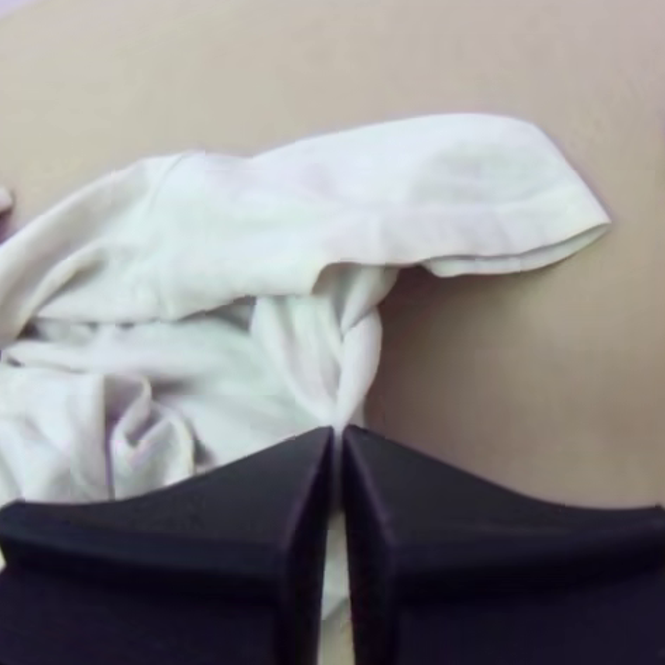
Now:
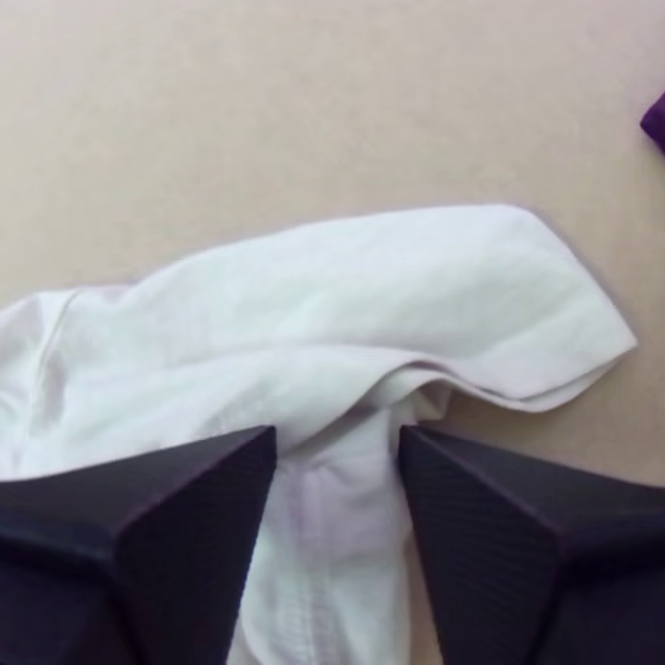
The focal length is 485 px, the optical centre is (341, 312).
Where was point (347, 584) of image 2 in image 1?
hidden
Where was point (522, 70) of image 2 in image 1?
[576, 84]
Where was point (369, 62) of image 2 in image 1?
[452, 69]
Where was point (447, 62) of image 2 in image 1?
[515, 73]
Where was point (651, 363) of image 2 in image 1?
out of view
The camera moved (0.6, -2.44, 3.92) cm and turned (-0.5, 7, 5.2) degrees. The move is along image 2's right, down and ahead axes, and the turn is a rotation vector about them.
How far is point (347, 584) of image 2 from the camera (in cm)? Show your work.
Match in image 1: hidden, so can't triangulate
Depth ≈ 11.8 cm
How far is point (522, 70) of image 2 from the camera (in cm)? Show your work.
Match in image 1: (576, 84)
Lens distortion: too large to triangulate
Depth ≈ 16.5 cm
